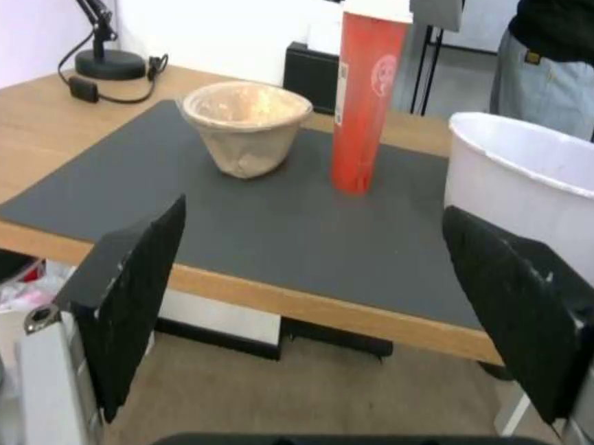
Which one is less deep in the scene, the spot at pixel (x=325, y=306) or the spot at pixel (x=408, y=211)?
The spot at pixel (x=325, y=306)

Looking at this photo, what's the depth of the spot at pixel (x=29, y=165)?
37.5cm

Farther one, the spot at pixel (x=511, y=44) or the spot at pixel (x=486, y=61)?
The spot at pixel (x=486, y=61)

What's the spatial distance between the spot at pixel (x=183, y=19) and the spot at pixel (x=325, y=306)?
79.3cm

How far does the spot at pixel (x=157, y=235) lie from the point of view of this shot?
10.1cm

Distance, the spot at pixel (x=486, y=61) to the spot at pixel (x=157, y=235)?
328.5cm

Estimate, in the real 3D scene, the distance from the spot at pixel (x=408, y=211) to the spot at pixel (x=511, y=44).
117.2cm

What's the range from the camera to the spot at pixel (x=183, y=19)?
85.3cm

